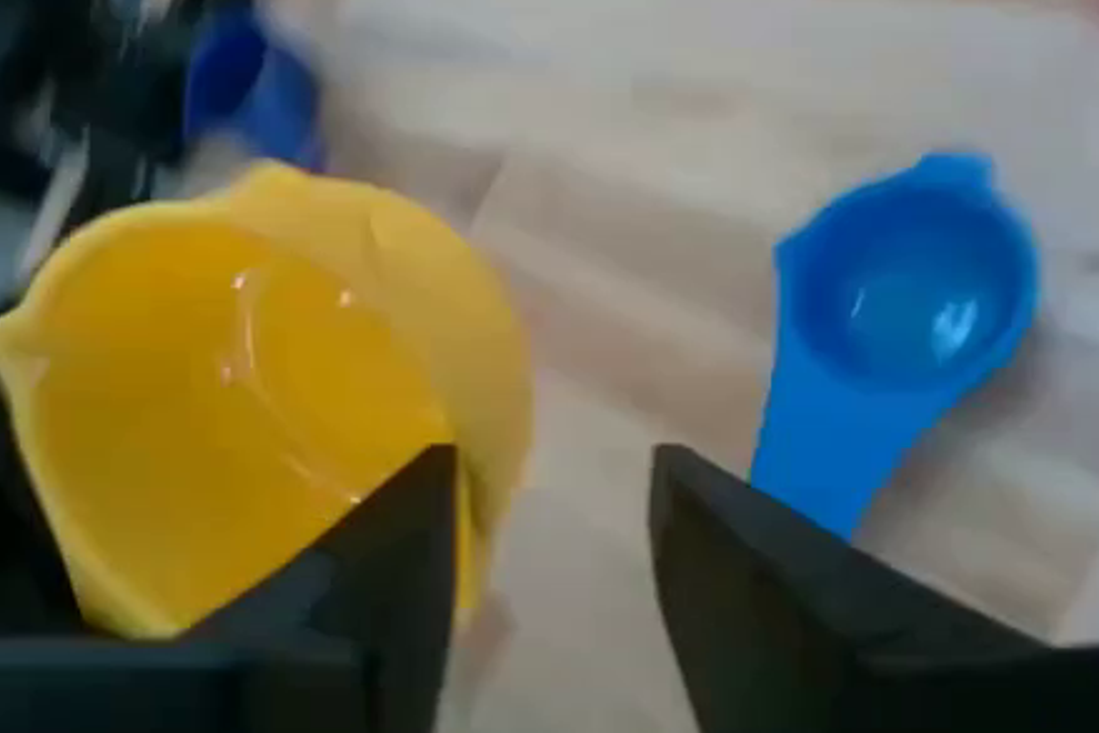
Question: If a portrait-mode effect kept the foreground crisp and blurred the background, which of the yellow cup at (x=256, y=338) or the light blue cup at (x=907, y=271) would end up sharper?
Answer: The yellow cup.

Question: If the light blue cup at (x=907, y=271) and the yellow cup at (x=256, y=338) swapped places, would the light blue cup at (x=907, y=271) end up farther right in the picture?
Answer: No.

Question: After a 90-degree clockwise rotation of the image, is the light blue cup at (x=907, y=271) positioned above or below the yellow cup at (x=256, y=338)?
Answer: Below.

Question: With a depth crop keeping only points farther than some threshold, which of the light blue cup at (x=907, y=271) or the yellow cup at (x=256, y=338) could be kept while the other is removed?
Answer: The light blue cup.

